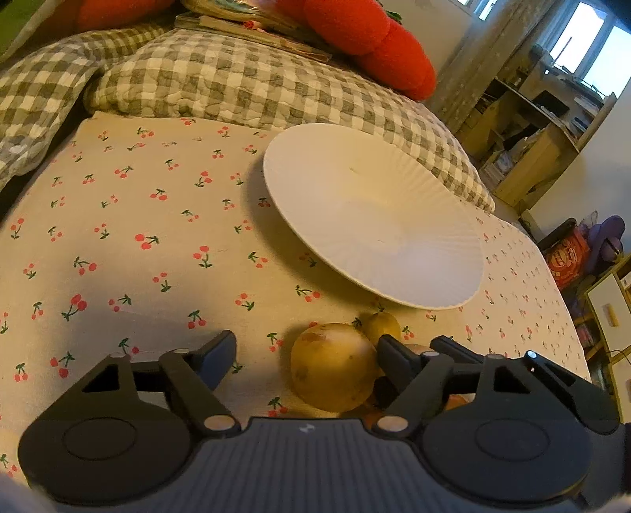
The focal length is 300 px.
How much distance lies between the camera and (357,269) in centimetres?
18.7

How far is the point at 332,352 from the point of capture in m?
0.141

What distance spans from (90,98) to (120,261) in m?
0.214

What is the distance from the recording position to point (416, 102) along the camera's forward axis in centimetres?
45.8

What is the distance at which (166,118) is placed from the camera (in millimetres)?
247

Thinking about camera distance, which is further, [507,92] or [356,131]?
[507,92]

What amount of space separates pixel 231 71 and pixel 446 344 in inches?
12.51

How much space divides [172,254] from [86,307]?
0.068 m

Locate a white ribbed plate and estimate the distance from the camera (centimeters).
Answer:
[394,253], 24.7 centimeters

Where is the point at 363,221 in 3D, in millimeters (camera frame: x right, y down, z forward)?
(52, -43, 257)

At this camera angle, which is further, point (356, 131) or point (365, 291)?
point (356, 131)

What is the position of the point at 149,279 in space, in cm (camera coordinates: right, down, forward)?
(-9.6, 0.6, 16.2)

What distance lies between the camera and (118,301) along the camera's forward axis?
0.147 meters

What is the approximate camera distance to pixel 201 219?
0.203 m

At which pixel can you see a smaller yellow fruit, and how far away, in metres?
[381,324], 0.183 metres

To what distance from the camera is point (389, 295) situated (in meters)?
0.169

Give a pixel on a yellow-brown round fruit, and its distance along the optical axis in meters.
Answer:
(333, 365), 0.138 meters

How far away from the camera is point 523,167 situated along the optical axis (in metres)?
1.447

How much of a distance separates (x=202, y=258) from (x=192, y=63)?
0.711 feet

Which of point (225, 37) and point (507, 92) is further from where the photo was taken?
point (507, 92)
